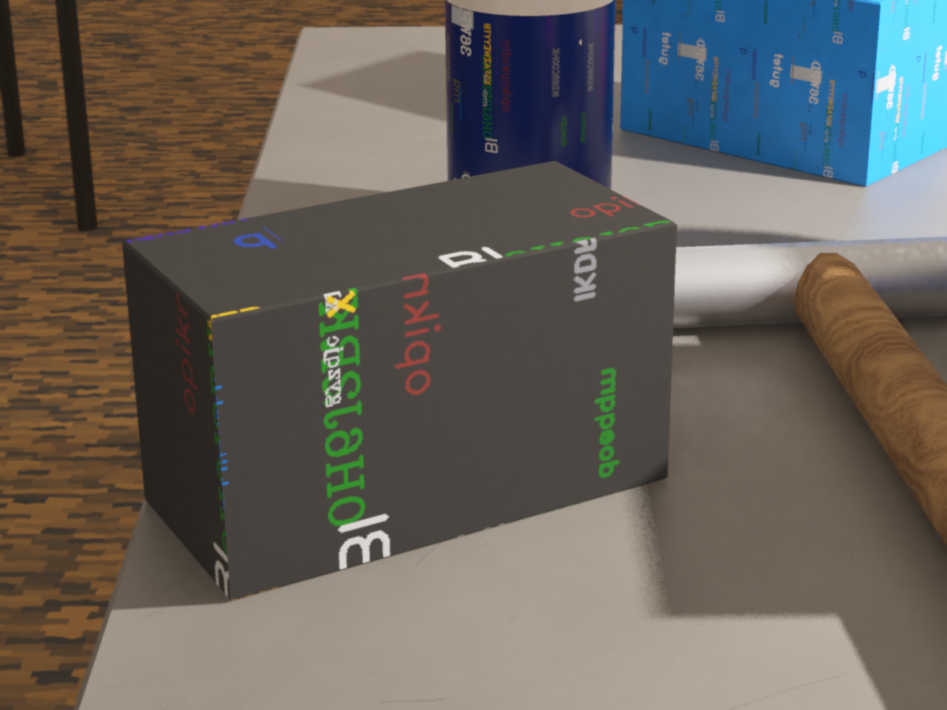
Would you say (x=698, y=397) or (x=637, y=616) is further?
(x=698, y=397)

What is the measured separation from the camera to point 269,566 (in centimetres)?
47.1

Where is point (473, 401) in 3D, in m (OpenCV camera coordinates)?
(0.000, 0.012, 0.484)

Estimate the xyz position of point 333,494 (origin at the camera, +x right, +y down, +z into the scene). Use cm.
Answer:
(-3.5, 3.5, 47.3)

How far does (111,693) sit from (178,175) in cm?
247.0

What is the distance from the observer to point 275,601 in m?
0.47

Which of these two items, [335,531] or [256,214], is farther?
[256,214]

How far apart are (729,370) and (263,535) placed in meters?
0.19

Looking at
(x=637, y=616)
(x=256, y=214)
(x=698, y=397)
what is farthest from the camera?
(x=256, y=214)

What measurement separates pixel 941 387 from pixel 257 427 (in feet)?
0.63

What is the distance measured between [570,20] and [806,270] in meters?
0.12

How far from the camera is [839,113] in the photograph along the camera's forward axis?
0.75 m

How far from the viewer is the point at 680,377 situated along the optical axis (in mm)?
590

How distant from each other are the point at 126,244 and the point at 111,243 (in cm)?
214.4

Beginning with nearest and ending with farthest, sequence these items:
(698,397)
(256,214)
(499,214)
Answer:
(499,214), (698,397), (256,214)

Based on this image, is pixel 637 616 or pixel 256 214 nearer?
pixel 637 616

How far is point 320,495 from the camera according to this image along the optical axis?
471 millimetres

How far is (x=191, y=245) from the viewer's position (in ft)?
1.58

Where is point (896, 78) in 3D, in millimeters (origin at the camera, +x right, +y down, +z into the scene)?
(167, -109, 749)

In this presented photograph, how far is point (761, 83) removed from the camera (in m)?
0.77

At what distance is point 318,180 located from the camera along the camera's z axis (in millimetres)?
769

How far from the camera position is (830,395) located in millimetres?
577

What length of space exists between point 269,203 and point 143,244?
0.855 feet
